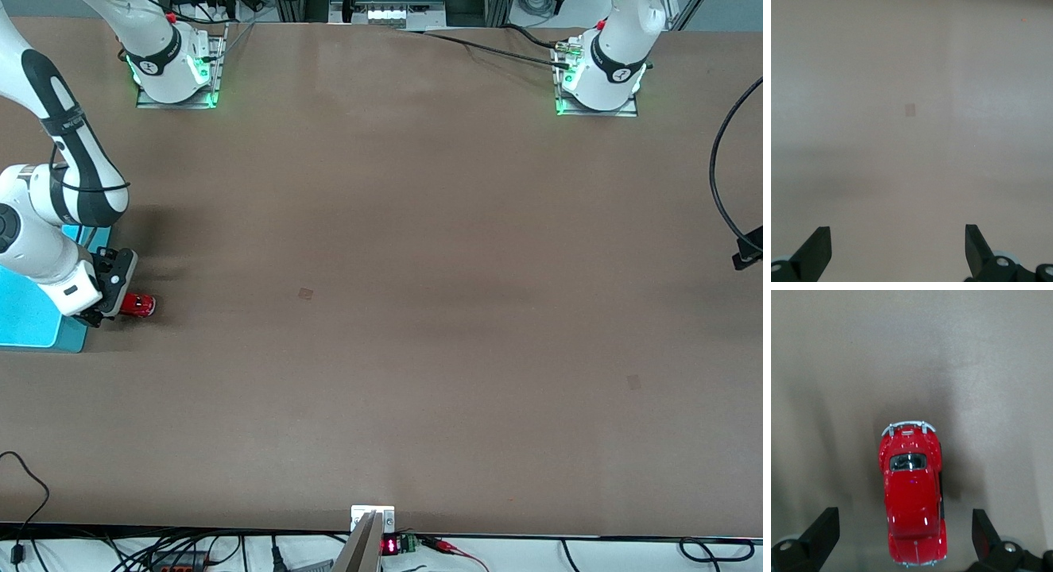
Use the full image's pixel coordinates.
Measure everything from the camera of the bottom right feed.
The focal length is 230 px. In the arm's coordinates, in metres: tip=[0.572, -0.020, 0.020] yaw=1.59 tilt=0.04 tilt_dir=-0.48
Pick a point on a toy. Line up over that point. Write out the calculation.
Toy: at (911, 496)
Where the gripper would land: (907, 514)
Offset right in the picture ≈ 0.005 m
Offset up in the picture ≈ 0.027 m
Picture right, in the arm's axes = (cos(yaw), sin(yaw)) = (cos(1.59), sin(1.59)) = (-0.019, 1.000)
Picture up, in the arm's axes = (-sin(yaw), cos(yaw)) = (-1.000, -0.019)
Move = offset right · picture right + offset up · picture up = 0.005 · (-0.019, 1.000) + 0.027 · (-1.000, -0.019) = (-0.027, 0.004) m
Goal = tip + move = (0.572, -0.020) + (-0.027, 0.004) = (0.545, -0.016) m
Distance to move = √((-0.027)² + 0.004²) = 0.027 m
Lined up before moving (within 0.02 m)? 0.027 ≥ 0.02, so no
